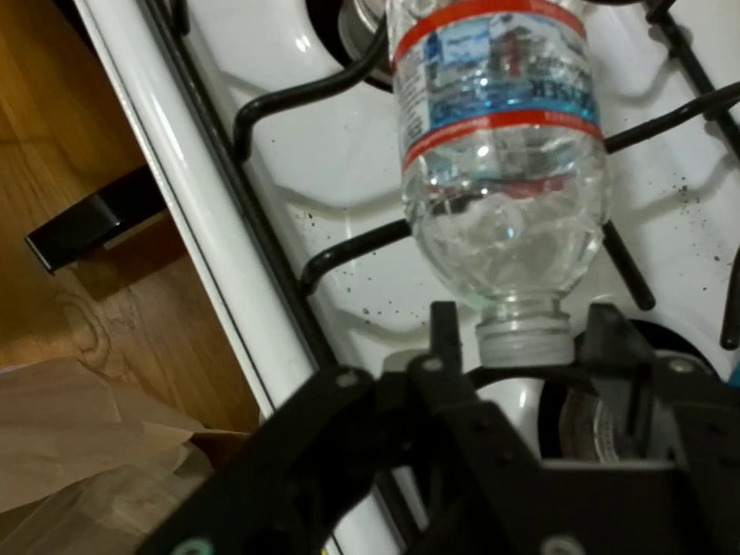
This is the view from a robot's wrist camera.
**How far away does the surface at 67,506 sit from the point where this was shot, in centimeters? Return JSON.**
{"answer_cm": 32.8}

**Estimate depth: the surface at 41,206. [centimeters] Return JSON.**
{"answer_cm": 110.1}

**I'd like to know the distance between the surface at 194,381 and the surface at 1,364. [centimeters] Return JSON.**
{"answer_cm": 32.0}

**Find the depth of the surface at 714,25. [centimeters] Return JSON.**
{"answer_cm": 27.9}

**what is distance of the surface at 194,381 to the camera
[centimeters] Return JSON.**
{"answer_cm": 107.1}

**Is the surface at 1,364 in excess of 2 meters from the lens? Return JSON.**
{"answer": false}

